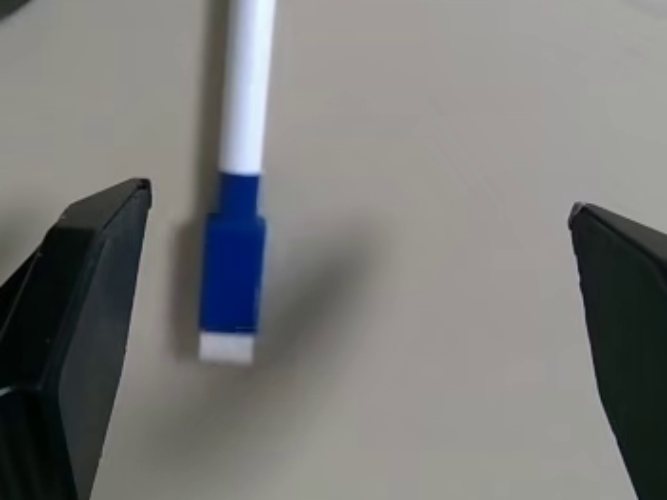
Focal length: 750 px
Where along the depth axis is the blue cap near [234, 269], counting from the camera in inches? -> Approximately 6.1 inches
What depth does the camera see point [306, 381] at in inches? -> Approximately 6.8 inches
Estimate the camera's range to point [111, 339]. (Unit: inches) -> Approximately 3.9 inches
